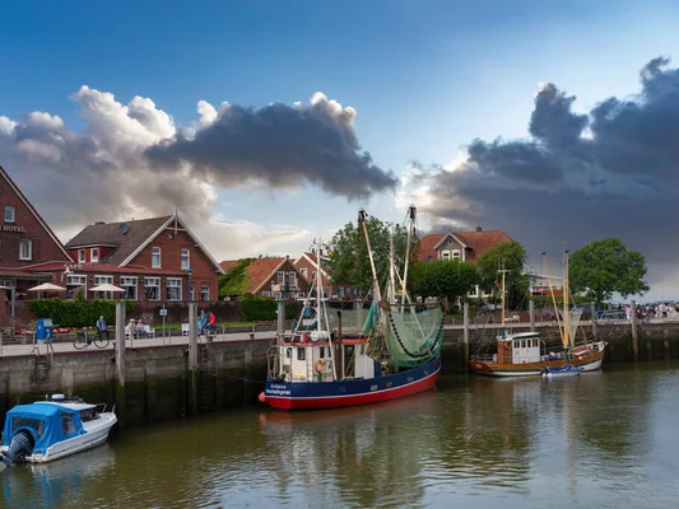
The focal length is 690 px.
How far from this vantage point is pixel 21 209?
180ft

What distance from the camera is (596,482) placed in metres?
22.5

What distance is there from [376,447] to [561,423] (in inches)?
399

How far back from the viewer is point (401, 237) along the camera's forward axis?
243ft

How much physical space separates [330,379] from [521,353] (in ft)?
66.0

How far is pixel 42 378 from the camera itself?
88.9 ft

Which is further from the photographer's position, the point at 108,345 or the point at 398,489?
the point at 108,345

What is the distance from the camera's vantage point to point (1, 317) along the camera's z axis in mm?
40853

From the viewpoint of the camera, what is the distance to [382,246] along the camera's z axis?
7314 centimetres

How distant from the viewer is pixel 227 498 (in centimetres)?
2086

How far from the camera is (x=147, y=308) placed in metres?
52.8

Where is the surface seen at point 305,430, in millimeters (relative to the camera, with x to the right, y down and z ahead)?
(-1523, 7802, 30549)

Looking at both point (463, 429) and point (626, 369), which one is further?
point (626, 369)

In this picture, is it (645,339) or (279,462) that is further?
(645,339)

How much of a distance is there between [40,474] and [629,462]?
20526 mm

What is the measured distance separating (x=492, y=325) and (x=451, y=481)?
135 ft

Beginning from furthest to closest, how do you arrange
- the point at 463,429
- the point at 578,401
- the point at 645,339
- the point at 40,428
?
the point at 645,339, the point at 578,401, the point at 463,429, the point at 40,428

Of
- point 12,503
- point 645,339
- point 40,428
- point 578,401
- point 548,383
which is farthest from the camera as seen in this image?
point 645,339

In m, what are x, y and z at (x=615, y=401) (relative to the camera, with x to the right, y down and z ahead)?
(15.22, 8.11, 38.49)

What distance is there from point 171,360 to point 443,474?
1476 cm

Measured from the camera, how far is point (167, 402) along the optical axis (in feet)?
105

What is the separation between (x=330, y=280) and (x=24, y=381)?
50.5m

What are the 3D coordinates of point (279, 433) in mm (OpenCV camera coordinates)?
(-2602, 7773, 29975)
